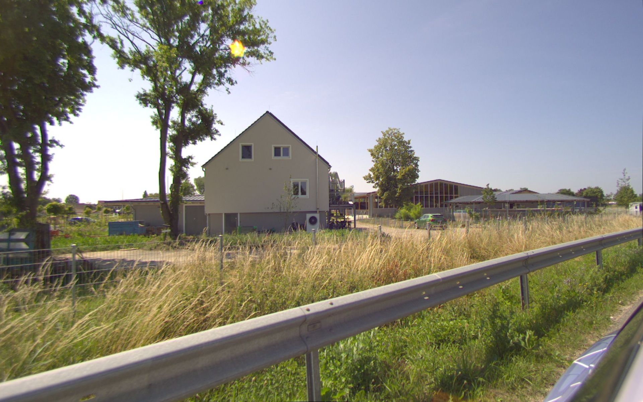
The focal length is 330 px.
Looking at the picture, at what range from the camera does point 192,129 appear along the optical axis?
71.4 ft

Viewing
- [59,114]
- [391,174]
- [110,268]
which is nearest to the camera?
[110,268]

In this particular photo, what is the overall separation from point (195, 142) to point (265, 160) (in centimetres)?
750

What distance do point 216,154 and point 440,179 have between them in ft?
177

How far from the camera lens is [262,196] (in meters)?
29.1

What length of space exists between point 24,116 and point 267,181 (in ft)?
53.4

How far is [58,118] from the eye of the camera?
19.5 m

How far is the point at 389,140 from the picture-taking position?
175ft

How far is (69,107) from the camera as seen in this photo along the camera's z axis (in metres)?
19.4

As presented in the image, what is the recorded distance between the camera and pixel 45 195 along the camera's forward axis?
1898 centimetres

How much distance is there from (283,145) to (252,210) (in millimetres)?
6195

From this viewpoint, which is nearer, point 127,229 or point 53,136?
point 53,136

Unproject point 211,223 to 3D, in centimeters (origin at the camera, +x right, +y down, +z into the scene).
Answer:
(-918, 217, 2886)

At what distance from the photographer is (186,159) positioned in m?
22.3

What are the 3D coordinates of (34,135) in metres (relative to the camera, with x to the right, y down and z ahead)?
(-14.50, -3.02, 17.04)

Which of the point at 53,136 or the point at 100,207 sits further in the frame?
the point at 100,207

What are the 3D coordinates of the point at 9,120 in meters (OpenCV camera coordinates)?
(-16.36, -3.91, 17.70)

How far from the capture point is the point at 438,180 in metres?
70.0

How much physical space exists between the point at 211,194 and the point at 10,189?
43.6ft

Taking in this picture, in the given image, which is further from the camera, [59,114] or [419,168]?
[419,168]

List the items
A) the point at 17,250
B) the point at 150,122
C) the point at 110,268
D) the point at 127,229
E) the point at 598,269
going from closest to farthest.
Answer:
the point at 598,269, the point at 17,250, the point at 110,268, the point at 150,122, the point at 127,229

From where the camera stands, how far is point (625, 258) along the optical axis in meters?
7.81

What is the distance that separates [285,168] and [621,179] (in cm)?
2793
